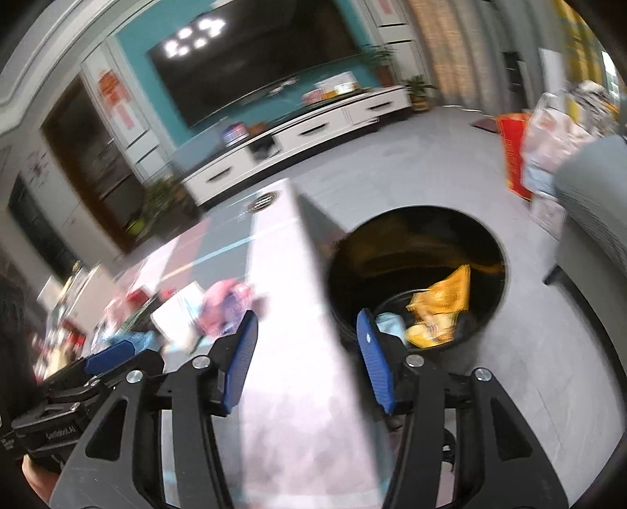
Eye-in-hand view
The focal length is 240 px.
what depth is the black bin seen at [490, 239] at
Answer:
roughly 22.2 centimeters
Is the point at [233, 316] nearer the camera than the big dark screen seen at [254, 63], or is it the reverse?
Answer:
the point at [233, 316]
Give me the depth of the yellow snack bag seen at [443, 309].
Answer:
roughly 30.6 centimeters
In this picture, how far from the camera is the point at [231, 180]?
Answer:
roughly 182.4 centimeters
How far is the point at [231, 180] away from the black bin seen at [490, 239]?
Answer:
roughly 190.5 centimeters
How far back is the point at [145, 222] relative to the point at [450, 258], as seen by the camera?
Answer:
roughly 251.7 centimeters
Quick one: depth of the point at [384, 382]?
Answer:
roughly 7.2 centimeters
distance from camera to the point at [304, 251]?
Answer:
roughly 35.8 centimeters
